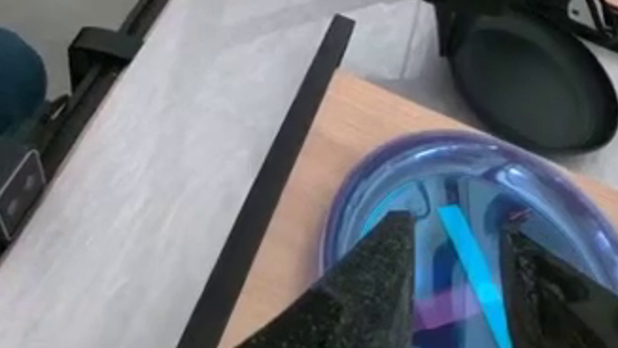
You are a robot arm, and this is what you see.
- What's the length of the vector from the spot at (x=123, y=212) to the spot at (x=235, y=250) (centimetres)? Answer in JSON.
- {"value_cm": 21.1}
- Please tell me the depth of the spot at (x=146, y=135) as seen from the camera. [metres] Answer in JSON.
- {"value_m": 0.446}
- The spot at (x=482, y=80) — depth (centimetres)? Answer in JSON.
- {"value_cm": 57.0}
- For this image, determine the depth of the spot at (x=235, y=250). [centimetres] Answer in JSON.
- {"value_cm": 21.8}
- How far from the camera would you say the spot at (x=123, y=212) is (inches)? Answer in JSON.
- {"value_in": 16.1}
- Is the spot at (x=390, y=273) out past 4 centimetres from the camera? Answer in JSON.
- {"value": true}
